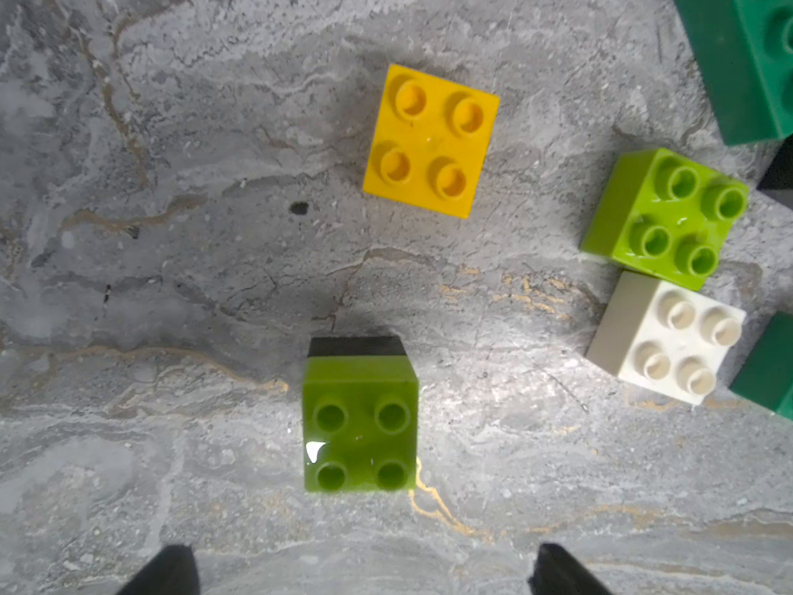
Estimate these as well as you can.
Operator: If you flipped this picture across its vertical axis, on which side of the lime lego brick at 672,206 would the yellow brick at 436,118 be: right or left?
Robot: Right.
Operator: Sweeping the gripper from the image's right edge toward its left edge, which object does it meet first, the lime lego brick at 672,206 or the yellow brick at 436,118?
Robot: The lime lego brick.
